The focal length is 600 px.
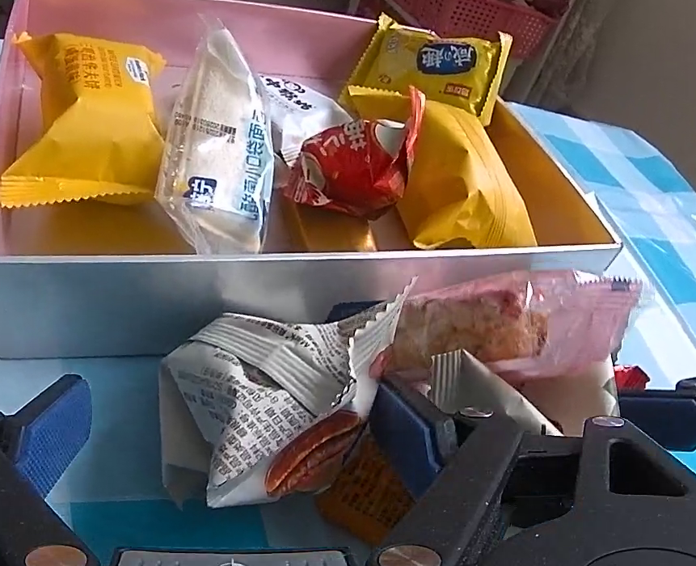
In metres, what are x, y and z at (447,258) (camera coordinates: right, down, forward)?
(0.034, -0.008, 0.204)

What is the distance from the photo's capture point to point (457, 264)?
209mm

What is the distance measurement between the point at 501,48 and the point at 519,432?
0.263 metres

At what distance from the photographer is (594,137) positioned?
48.4cm

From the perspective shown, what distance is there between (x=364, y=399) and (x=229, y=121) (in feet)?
0.422

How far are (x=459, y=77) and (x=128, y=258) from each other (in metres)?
0.220

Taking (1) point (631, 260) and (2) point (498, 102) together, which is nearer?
(2) point (498, 102)

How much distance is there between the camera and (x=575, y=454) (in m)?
0.094

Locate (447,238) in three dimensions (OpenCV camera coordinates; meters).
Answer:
(0.040, -0.017, 0.239)

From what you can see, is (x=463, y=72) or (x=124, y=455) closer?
(x=124, y=455)

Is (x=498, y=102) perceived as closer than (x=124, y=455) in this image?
No

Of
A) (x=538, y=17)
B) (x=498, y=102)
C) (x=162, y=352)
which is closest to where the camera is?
(x=162, y=352)

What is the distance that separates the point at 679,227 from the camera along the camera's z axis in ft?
1.375

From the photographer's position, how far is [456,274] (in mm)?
213

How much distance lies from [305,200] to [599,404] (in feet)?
0.450

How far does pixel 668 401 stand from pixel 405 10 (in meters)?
1.070

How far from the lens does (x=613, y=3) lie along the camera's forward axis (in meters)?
1.037

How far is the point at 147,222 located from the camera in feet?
0.711

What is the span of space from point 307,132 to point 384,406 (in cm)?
18.0

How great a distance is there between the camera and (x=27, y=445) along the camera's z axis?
0.309ft

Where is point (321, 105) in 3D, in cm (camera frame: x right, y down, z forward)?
(-1.2, -8.9, 29.6)

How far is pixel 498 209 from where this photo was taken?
0.247 meters

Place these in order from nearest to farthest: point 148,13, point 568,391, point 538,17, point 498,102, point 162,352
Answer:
1. point 568,391
2. point 162,352
3. point 148,13
4. point 498,102
5. point 538,17
